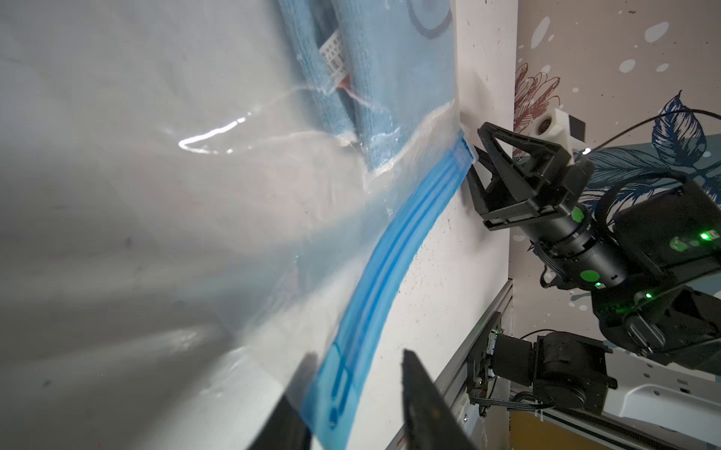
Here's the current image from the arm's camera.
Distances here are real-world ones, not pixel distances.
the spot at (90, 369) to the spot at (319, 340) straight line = 9 centimeters
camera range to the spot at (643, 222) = 23 centimeters
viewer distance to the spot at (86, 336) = 7 centimeters
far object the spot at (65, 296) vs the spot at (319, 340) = the spot at (319, 340)
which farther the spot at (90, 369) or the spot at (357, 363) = the spot at (357, 363)
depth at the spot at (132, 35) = 7 centimeters
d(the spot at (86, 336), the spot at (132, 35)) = 8 centimeters
